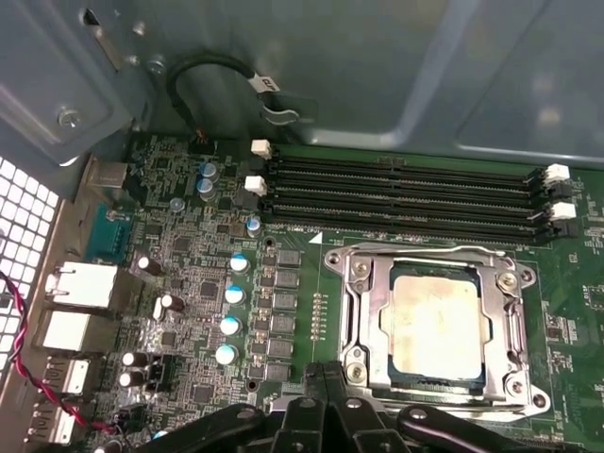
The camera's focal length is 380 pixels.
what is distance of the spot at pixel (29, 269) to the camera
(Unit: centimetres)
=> about 13.9 cm
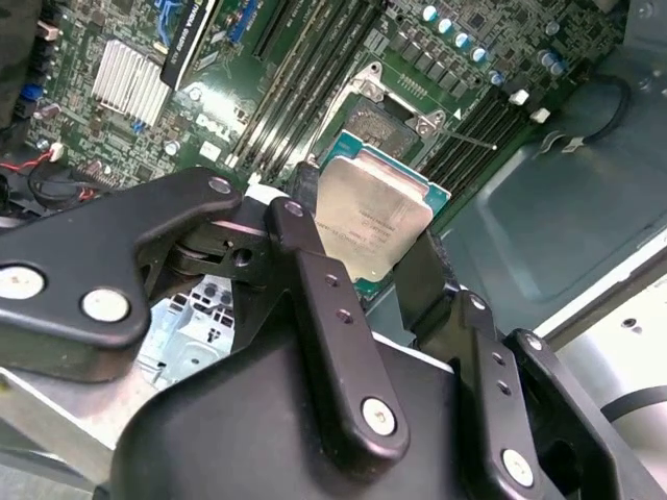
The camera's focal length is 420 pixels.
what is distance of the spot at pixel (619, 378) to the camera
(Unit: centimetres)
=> about 33.9 cm
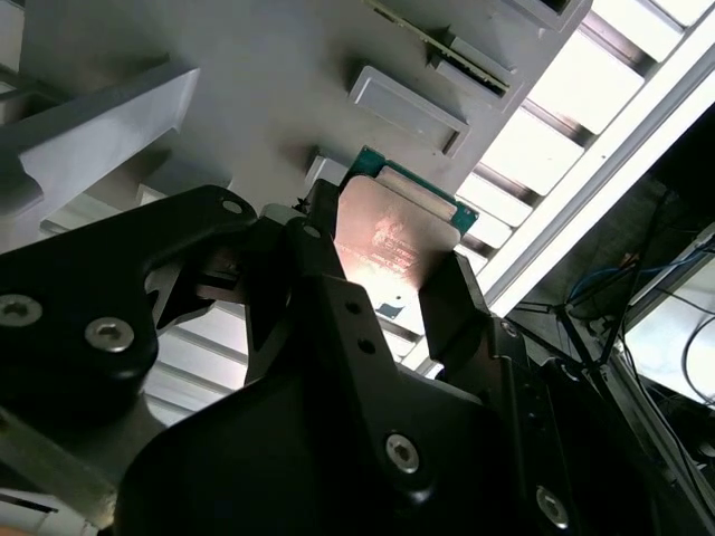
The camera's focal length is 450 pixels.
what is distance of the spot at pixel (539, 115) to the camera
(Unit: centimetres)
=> about 22.1 cm
